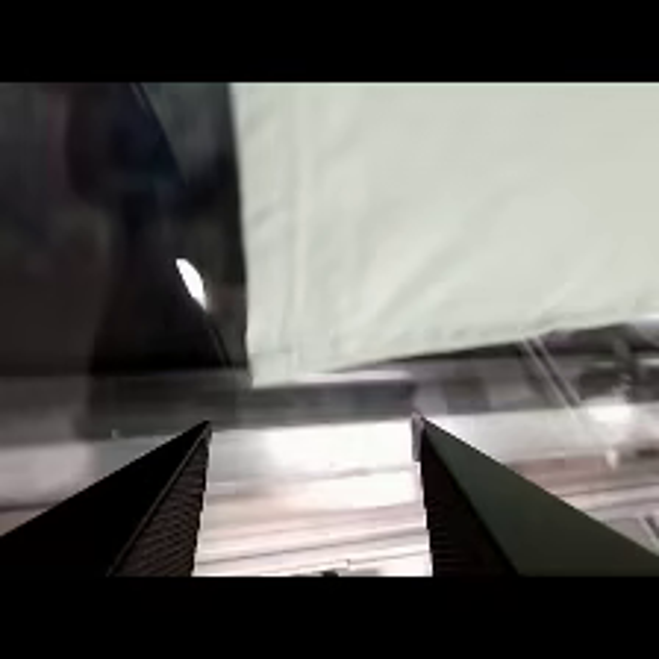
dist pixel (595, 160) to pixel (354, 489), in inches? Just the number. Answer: 7.7
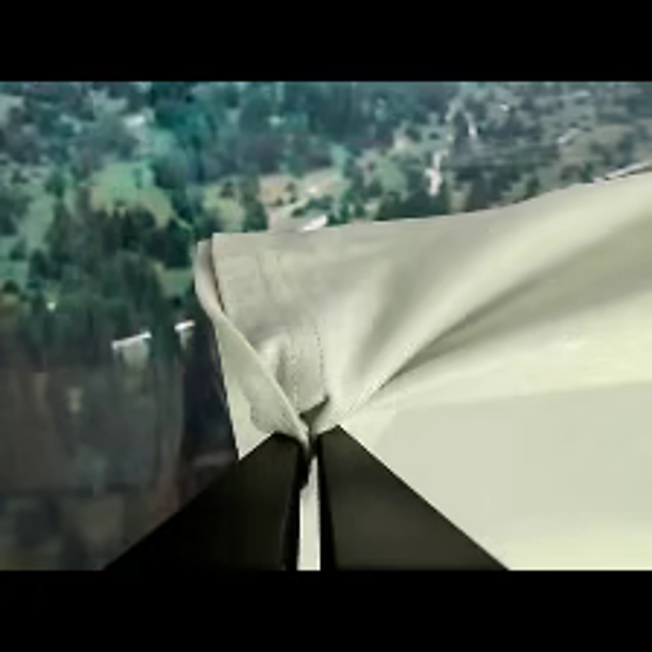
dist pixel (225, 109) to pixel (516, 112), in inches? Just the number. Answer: 4.7
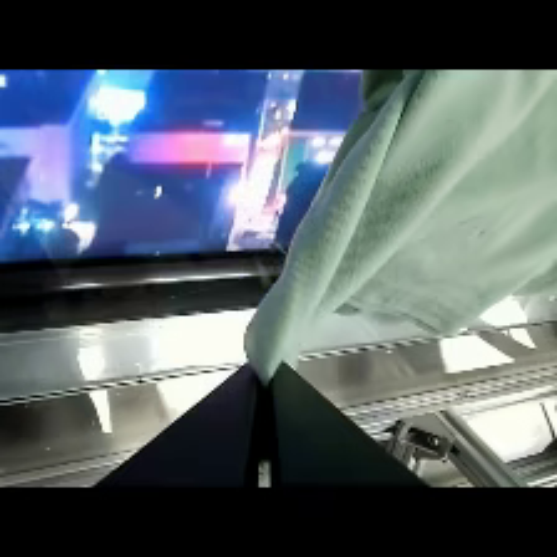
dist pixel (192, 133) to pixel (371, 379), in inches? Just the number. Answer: 8.4
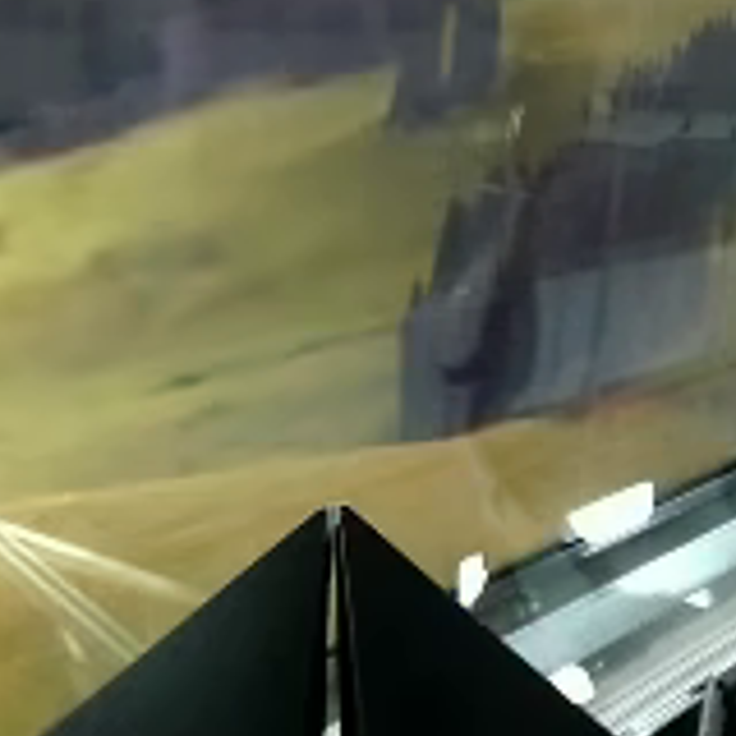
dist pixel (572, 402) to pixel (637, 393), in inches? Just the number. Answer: 2.2
